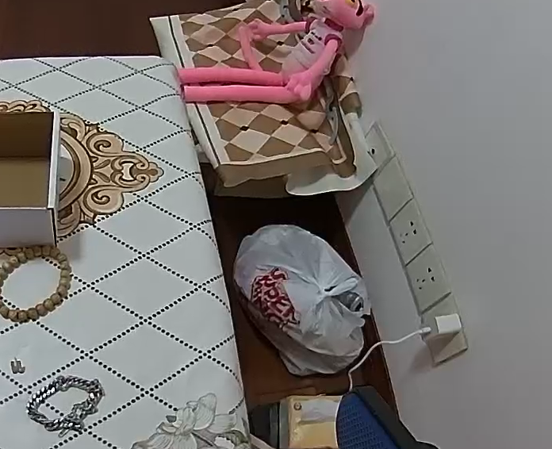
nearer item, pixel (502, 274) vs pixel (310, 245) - pixel (502, 274)
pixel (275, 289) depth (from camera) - 31.7 in
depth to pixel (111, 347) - 15.8 in
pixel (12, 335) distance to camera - 14.7 in
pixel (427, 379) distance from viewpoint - 31.1 in
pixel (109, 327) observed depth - 16.1 in
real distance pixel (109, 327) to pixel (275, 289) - 16.7 in
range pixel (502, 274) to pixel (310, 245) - 14.8 in
